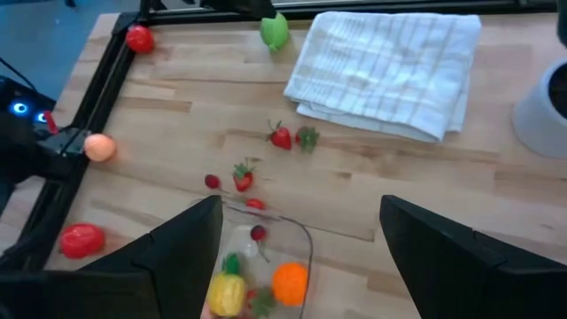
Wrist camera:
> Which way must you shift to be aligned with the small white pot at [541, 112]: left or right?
Right.
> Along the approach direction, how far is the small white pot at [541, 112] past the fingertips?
20.9 cm.
